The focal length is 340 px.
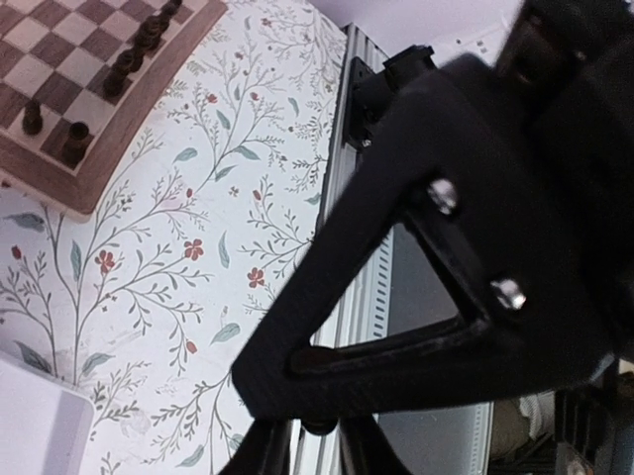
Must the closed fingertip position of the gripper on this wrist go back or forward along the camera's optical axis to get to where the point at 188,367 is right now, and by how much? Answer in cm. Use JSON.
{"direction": "forward", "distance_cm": 13.8}

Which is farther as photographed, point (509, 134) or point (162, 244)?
point (162, 244)

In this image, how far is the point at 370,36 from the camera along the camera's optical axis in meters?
0.604

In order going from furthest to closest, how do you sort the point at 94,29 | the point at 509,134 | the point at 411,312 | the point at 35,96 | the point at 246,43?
the point at 411,312 > the point at 246,43 > the point at 94,29 > the point at 35,96 > the point at 509,134

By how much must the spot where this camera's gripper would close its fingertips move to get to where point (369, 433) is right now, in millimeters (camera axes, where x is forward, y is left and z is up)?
(-26, -13, 5)

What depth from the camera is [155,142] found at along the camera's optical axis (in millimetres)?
256

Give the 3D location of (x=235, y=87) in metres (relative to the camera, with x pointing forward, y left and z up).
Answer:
(0.331, 0.084, 0.155)

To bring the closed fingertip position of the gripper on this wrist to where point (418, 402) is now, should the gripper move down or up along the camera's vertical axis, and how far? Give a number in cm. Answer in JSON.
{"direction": "up", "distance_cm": 1.9}

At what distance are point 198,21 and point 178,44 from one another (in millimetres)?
47

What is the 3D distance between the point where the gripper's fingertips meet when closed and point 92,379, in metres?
0.179

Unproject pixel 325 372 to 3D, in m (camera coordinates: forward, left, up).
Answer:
(0.065, -0.002, -0.028)

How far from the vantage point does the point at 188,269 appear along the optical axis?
0.832ft

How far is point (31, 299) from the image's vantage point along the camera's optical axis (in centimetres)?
16.5

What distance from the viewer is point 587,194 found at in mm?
38

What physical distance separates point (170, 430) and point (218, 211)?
18.5 centimetres

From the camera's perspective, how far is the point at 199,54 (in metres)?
0.307

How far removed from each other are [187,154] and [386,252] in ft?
0.919

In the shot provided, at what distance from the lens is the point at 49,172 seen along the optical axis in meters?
0.171

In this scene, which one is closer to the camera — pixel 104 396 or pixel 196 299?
pixel 104 396

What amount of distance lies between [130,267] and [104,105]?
0.123 metres

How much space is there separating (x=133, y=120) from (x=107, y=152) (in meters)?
0.035

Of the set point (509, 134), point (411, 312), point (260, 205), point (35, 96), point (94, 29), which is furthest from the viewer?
point (411, 312)

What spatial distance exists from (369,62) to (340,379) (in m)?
0.618

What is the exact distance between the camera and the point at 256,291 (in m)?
0.292

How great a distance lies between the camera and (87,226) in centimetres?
20.5

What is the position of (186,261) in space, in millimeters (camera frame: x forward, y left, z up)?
(253, 100, -23)

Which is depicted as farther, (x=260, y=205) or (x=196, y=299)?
(x=260, y=205)
